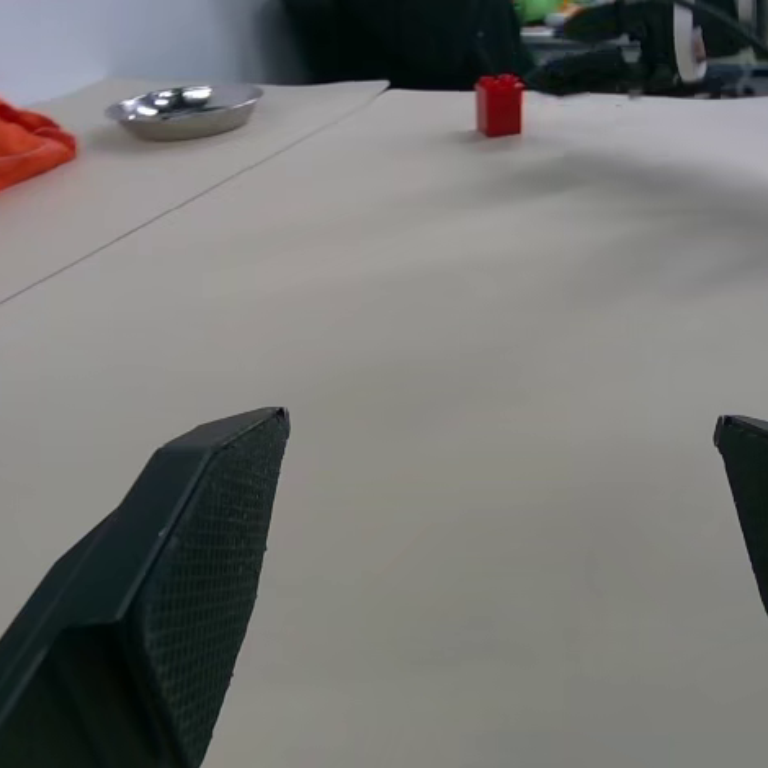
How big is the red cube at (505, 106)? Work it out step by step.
Physical size ≈ 3.7 cm
Endpoints: (477, 106), (522, 106)
Size in pixels = 522 - 477 = 45 px
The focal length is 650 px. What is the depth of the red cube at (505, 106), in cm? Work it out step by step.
Distance from the camera = focal length * physical size / size in pixels = 650 * 3.7 / 45 = 53.4 cm
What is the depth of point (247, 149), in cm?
56.8
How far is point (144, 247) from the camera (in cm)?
41.0
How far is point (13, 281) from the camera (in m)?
0.380
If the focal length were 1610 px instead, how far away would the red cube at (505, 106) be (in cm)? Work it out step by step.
Distance from the camera = focal length * physical size / size in pixels = 1610 * 3.7 / 45 = 132.4 cm
